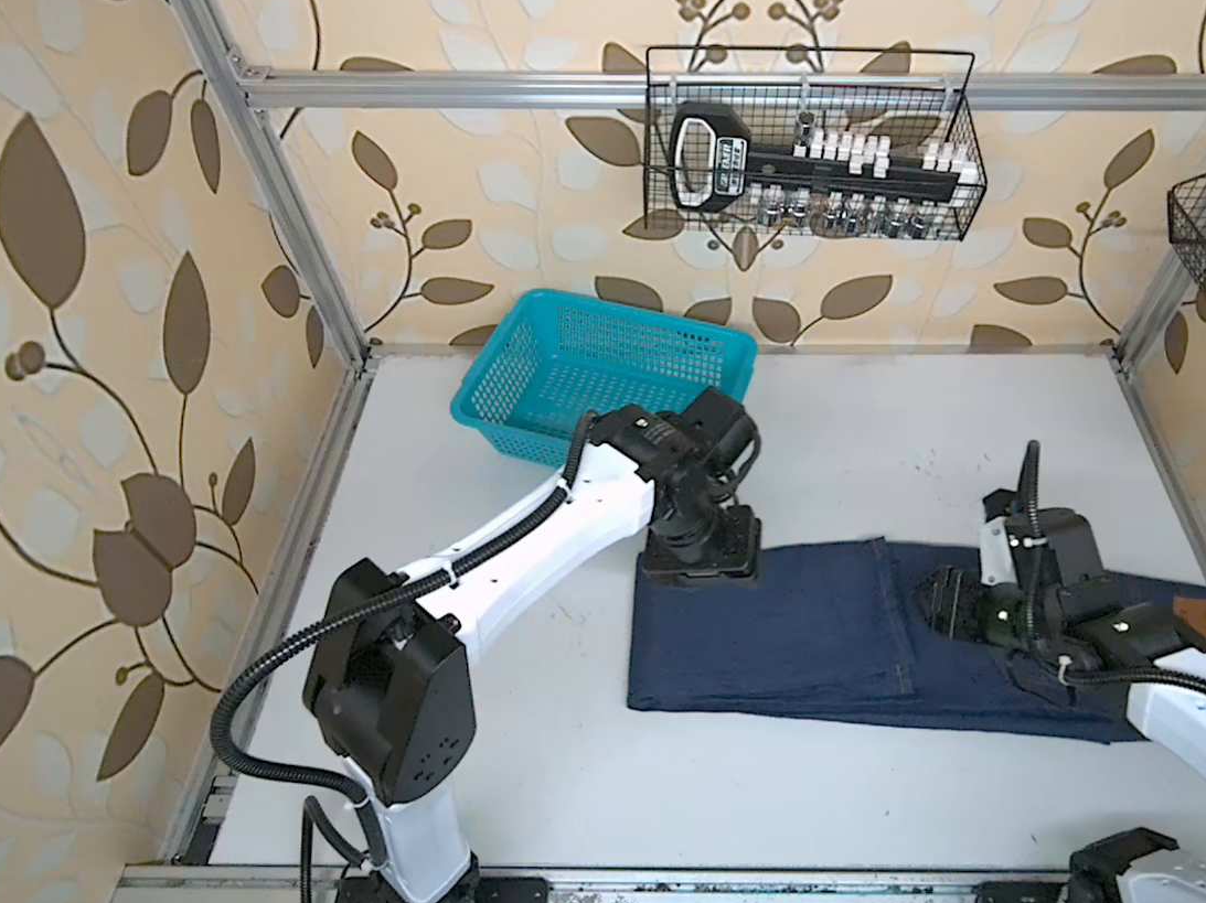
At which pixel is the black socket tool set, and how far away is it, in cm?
(812, 179), 86.0 cm
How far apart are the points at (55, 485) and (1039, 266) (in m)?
1.159
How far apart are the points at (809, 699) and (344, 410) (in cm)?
80.4
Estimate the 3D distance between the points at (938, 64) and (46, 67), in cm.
85.8
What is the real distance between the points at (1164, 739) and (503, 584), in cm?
45.6
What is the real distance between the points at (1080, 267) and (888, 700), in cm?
68.0
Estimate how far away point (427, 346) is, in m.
1.260
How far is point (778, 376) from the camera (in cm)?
124.2
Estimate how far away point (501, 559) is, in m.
0.504
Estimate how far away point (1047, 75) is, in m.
0.932
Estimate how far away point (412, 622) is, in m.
0.491
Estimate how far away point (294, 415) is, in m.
1.097
